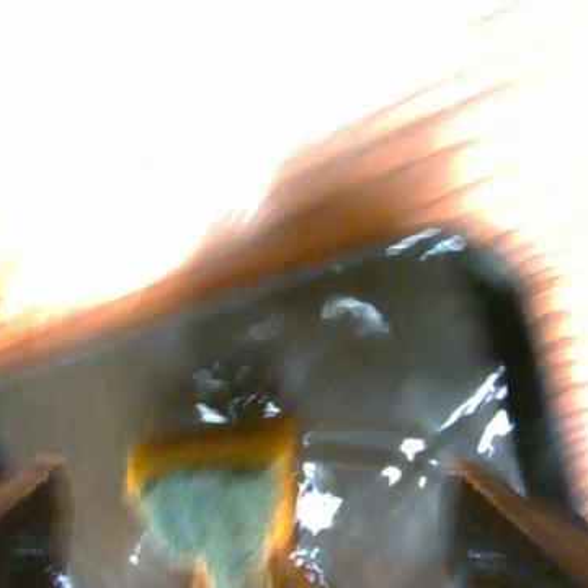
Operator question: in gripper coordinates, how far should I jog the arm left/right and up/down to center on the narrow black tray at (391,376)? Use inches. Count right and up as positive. (1.7, -1.0)
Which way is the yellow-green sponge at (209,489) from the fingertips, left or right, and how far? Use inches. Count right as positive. -0.5
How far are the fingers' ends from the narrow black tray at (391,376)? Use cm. 9.0
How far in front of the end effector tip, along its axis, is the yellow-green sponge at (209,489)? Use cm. 4.6
